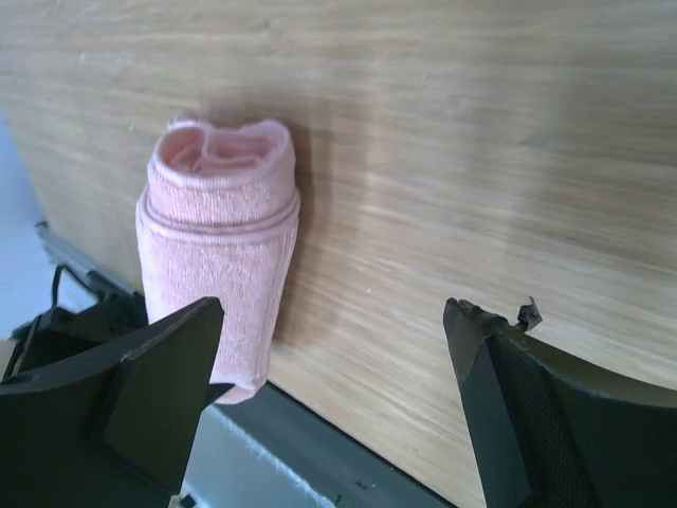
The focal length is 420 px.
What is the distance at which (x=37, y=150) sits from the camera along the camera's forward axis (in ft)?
1.750

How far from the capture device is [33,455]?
0.198ft

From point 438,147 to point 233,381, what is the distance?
0.205 m

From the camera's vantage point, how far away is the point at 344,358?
0.286 m

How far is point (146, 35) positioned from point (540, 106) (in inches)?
10.18

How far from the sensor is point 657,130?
127mm

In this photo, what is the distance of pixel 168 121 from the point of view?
0.303 m

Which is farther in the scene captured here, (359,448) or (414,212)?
(359,448)

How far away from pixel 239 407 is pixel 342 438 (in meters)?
0.159

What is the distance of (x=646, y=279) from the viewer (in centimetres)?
14.6

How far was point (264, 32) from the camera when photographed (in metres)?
0.210

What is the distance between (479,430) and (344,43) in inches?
6.43

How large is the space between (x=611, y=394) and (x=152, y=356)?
91 millimetres

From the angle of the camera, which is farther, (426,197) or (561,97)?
(426,197)

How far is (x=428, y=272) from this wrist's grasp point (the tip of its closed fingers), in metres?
0.076

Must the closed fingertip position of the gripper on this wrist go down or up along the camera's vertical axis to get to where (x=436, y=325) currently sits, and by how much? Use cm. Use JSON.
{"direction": "down", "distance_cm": 2.0}

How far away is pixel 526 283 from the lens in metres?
0.177

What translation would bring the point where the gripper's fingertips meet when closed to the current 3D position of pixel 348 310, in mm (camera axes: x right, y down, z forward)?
(8, 18, 112)

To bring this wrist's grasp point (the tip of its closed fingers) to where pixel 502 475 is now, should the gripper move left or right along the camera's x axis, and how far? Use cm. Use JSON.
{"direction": "right", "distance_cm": 4.2}

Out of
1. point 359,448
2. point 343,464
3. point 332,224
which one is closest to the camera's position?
point 332,224

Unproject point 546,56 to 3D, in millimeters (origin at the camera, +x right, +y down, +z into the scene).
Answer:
(69, -66, 138)

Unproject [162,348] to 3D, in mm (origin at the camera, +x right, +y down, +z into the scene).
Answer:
(-43, 23, 99)

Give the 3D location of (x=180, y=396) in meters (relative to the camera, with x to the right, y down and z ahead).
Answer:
(-0.043, 0.038, 0.110)

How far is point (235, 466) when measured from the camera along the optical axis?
0.546 meters

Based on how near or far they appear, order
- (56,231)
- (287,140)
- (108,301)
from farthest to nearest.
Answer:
(56,231) > (108,301) > (287,140)

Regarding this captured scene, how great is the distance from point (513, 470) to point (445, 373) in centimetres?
13.9

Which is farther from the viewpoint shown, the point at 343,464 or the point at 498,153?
the point at 343,464
